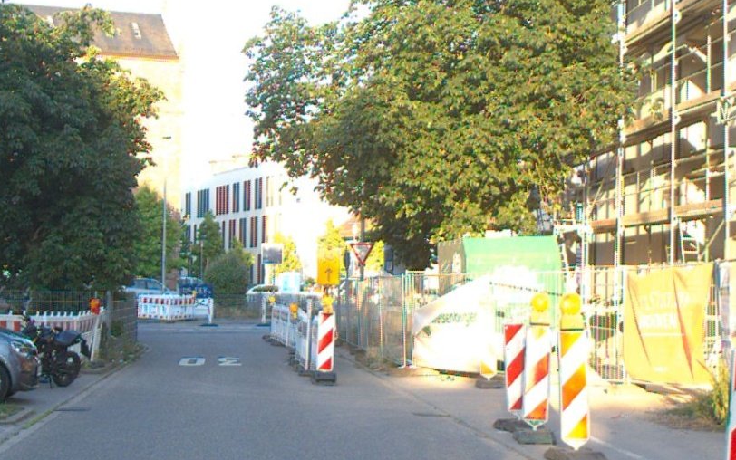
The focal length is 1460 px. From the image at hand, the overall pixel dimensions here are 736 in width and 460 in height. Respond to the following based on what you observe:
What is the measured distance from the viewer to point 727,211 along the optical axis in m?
27.9

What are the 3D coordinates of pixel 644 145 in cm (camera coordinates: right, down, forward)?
(689, -200, 3734)

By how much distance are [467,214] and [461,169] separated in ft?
3.77

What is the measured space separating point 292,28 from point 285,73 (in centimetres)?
116

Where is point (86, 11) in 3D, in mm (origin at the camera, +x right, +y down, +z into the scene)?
(-6515, -4833, 33629)

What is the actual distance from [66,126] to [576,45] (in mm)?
11854

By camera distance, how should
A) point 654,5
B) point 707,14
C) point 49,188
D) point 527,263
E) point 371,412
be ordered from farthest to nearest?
point 654,5 → point 49,188 → point 707,14 → point 527,263 → point 371,412

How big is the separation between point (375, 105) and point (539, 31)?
375cm

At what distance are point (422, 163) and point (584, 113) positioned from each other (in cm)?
349

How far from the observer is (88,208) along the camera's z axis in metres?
32.2

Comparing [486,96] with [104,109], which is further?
[104,109]

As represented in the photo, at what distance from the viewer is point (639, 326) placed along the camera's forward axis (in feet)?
79.6

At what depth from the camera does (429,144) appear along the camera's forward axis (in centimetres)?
3137

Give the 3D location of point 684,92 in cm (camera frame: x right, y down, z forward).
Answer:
(721, -297, 3432)

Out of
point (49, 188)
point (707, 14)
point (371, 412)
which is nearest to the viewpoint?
point (371, 412)

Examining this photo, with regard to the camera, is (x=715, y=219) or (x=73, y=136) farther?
(x=715, y=219)

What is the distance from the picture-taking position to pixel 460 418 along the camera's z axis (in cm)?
1997

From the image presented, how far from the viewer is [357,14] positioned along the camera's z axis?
32969 mm

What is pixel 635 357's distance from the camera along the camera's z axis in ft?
79.7

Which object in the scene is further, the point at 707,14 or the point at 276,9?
the point at 276,9

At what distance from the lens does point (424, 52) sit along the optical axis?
3230cm

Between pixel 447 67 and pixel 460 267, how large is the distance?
5146 millimetres

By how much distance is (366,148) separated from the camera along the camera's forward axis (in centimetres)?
3056
